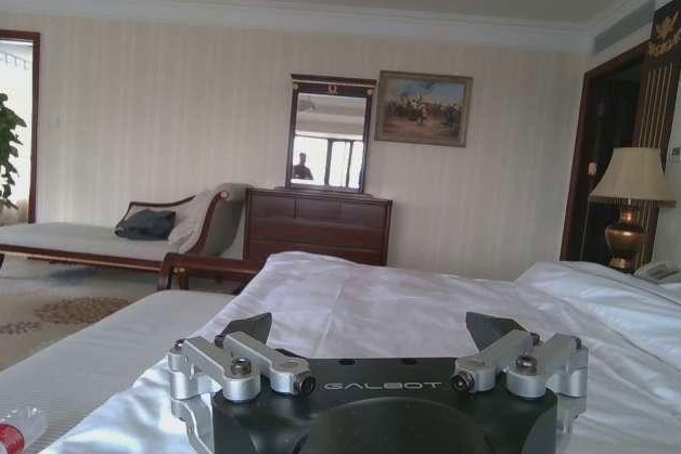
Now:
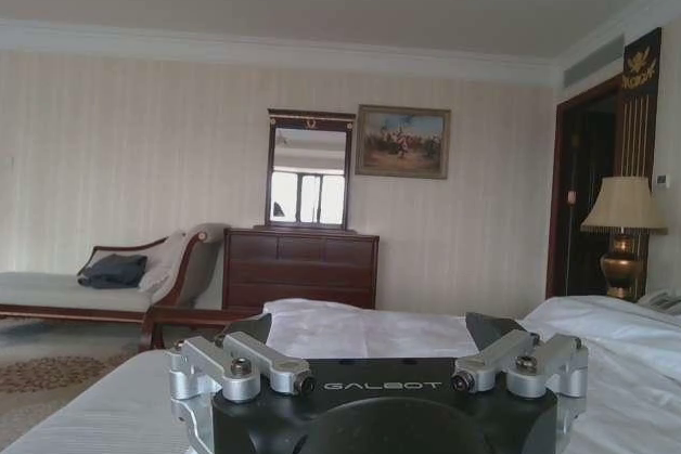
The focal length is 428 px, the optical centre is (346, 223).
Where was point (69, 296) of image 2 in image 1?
[107, 245]
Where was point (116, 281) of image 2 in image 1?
[148, 233]
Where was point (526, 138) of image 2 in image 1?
[549, 106]
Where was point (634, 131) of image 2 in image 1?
[655, 101]
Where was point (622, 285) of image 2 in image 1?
[624, 256]
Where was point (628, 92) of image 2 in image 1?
[653, 60]
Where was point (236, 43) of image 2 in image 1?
[262, 8]
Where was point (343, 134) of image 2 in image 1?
[363, 100]
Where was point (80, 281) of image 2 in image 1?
[117, 232]
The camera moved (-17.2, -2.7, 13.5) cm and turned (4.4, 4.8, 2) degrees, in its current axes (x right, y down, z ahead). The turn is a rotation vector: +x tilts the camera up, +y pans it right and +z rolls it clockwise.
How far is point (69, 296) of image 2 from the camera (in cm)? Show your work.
Same point in image 1: (107, 245)
Lens distortion: small
Corrected for the turn = (107, 245) rotated by (-4.4, -4.8, -2) degrees = (57, 290)
Parallax in x = 57 − 69 = -12 px
Pixels from centre = 57 − 346 = -289 px
Depth = (focal length × move right − pixels from centre × move ahead) ÷ parallax = (428 × (-17.2) − (-289) × 13.5) ÷ (-12) = (-7361.6 − (-3901.5)) ÷ (-12) = -3460.1 ÷ (-12) = 288.3 cm
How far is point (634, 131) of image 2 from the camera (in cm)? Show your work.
Same point in image 1: (655, 101)
Lens distortion: small
Corrected for the turn = (655, 101) rotated by (-4.4, -4.8, -2) degrees = (595, 132)
Parallax in x = 595 − 634 = -39 px
Pixels from centre = 595 − 346 = 249 px
Depth = (focal length × move right − pixels from centre × move ahead) ÷ parallax = (428 × (-17.2) − 249 × 13.5) ÷ (-39) = (-7361.6 − 3361.5) ÷ (-39) = -10723.1 ÷ (-39) = 275.0 cm
